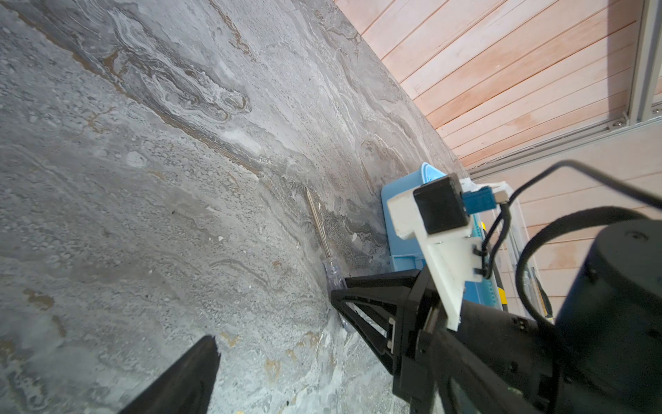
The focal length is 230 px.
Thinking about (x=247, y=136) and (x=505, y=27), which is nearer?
(x=247, y=136)

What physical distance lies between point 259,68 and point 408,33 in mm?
384

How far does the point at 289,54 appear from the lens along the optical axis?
0.917 feet

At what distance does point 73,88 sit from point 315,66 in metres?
0.248

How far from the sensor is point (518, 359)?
0.140 m

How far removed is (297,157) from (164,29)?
0.465 ft

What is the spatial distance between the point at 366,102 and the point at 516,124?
55.8cm

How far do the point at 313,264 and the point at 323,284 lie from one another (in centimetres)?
2.1

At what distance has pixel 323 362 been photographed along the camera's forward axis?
0.213 meters

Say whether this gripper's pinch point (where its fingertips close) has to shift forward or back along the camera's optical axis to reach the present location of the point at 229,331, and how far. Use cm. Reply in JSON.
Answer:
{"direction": "forward", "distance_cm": 7.1}

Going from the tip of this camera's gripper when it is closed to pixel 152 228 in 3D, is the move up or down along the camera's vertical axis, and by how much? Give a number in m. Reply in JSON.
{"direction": "up", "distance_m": 0.042}

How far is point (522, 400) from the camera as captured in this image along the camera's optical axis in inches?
2.38

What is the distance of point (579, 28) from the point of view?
455 millimetres

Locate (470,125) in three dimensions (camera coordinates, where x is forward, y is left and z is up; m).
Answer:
(0.672, -0.424, 0.239)

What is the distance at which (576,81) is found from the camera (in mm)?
546

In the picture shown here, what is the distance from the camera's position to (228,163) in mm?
194

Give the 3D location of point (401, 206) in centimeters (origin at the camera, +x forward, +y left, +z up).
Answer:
(15.6, -5.2, 0.4)

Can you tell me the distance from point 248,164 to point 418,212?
146 mm

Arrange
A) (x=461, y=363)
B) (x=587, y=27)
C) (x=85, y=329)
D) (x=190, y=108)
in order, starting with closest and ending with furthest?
(x=461, y=363), (x=85, y=329), (x=190, y=108), (x=587, y=27)

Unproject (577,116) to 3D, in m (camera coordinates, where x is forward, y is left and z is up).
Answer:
(0.633, -0.692, 0.248)

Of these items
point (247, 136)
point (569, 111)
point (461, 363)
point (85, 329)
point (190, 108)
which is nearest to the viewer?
point (461, 363)

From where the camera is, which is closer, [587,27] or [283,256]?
[283,256]

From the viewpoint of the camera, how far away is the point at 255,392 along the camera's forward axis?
0.167 meters

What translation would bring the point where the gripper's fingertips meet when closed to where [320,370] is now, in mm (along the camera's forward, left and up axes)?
(114, 3, -80)

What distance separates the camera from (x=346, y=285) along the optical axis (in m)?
0.243

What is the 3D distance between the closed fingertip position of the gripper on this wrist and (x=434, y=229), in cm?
9.7

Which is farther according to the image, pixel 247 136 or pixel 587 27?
pixel 587 27
